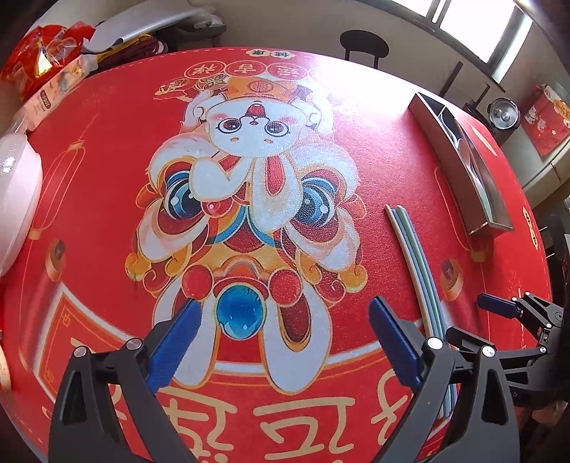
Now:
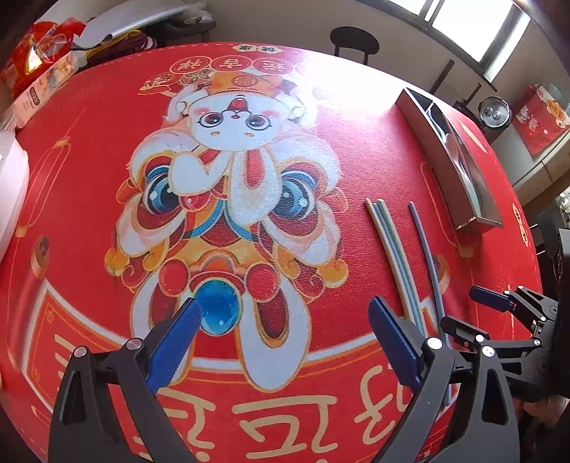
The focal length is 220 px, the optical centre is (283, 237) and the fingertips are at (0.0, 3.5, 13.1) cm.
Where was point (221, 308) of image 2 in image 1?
[245, 313]
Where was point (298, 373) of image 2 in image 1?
[318, 375]
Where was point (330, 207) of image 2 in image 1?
[349, 213]
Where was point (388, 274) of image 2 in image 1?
[406, 278]
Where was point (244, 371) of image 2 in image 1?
[267, 374]
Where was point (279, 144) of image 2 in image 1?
[298, 150]
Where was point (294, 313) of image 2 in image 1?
[316, 318]
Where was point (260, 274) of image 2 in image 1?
[283, 279]
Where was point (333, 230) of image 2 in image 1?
[353, 236]
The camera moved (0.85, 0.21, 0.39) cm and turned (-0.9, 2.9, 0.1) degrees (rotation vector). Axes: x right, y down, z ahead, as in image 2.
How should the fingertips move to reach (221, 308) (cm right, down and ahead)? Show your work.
In image 1: (245, 313)
Lens distortion: too large to triangulate
Depth by eye ≈ 14.0 cm
Right of the camera ≈ -4.2 cm
Down from the camera ≈ 4.9 cm
From the fingertips = (right, down, depth) - fingertips = (-4.2, 4.9, 14.0) - (0.0, 3.5, 13.1) = (-4.2, 1.4, 0.9) cm
Between the fingers? maybe
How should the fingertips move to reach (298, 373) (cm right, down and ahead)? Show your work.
In image 1: (318, 375)
Lens distortion: too large to triangulate
Depth by eye ≈ 13.1 cm
Right of the camera ≈ 1.0 cm
Down from the camera ≈ 9.4 cm
From the fingertips = (right, down, depth) - fingertips = (1.0, 9.4, 13.1) - (0.0, 3.5, 13.1) = (1.0, 5.9, 0.0) cm
Between the fingers? no
